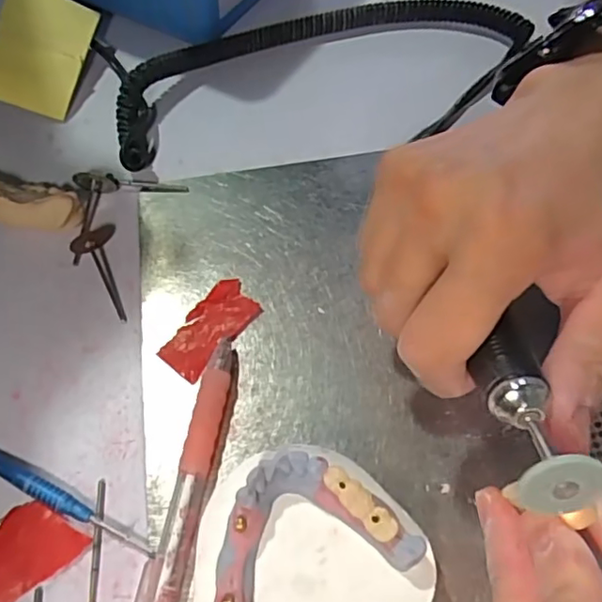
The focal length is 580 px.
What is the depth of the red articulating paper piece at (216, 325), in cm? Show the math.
Endpoints: (239, 280), (162, 361)
Real size ≈ 4.9 cm
Size in pixels = √((239 − 162)² + (361 − 280)²) = 112 px
Distance from the camera = focal length × real size ÷ size in pixels = 580 × 4.9 ÷ 112 = 25.4 cm
